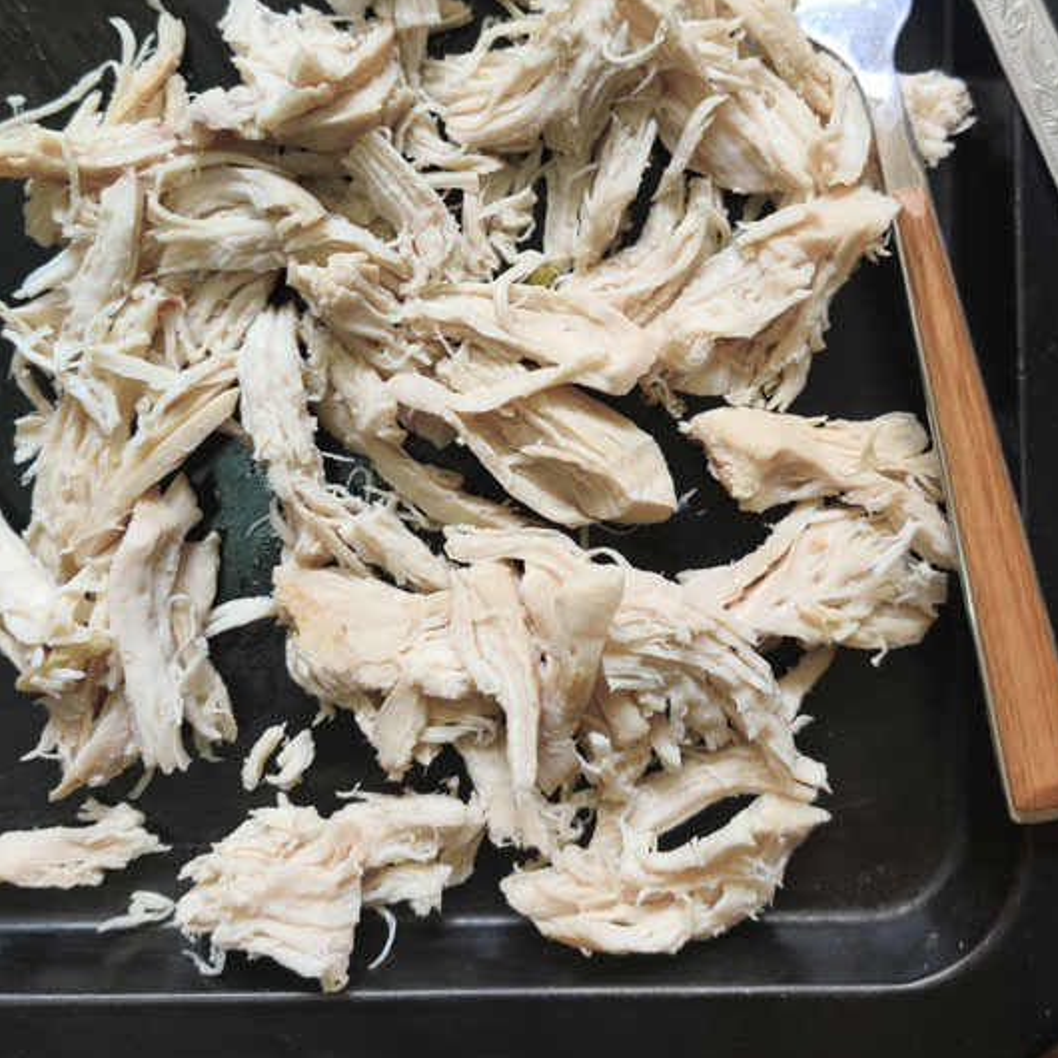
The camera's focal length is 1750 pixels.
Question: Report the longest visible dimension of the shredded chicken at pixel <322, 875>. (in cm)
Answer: 5.4cm

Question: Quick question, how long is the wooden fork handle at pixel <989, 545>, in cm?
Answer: 10.9cm

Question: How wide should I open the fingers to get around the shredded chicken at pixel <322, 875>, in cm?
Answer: 3.2cm

